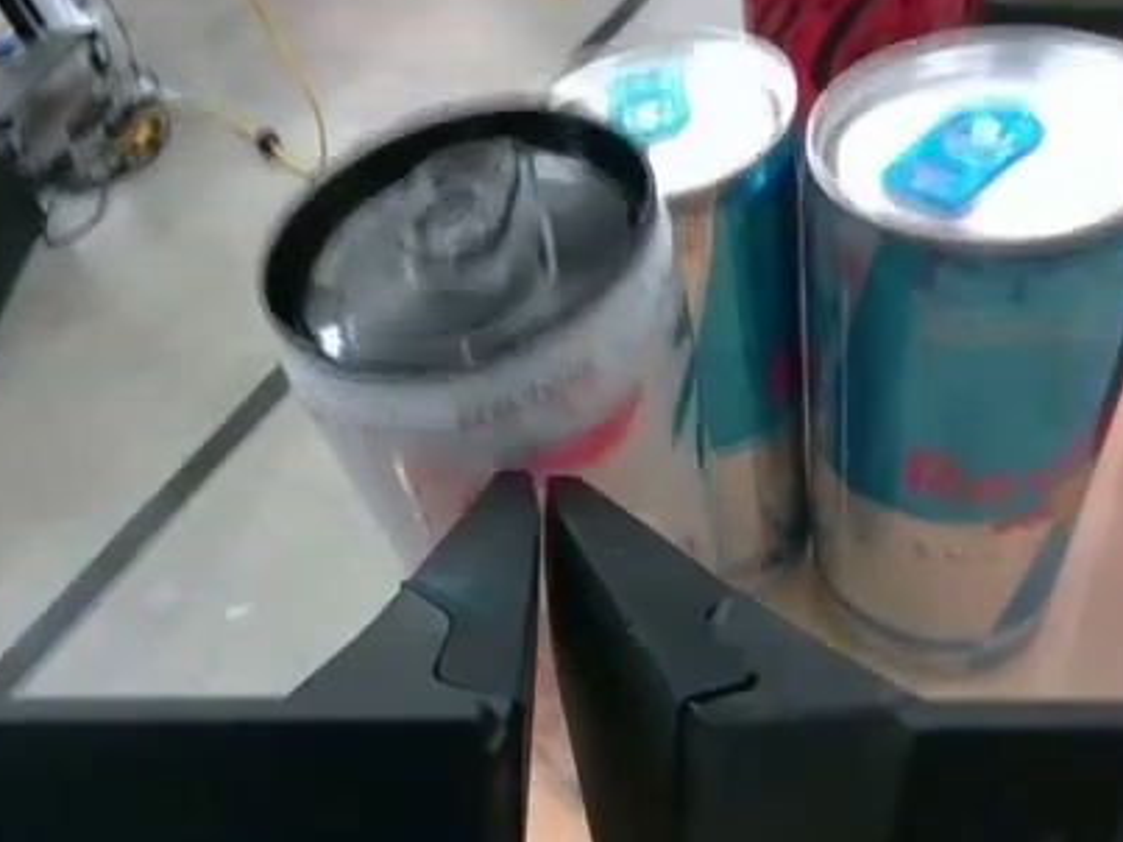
> teleop here, will the blue can @ column 1001, row 138 fit between the pads at 100 millimeters open?
(a) Yes (b) No
(a) Yes
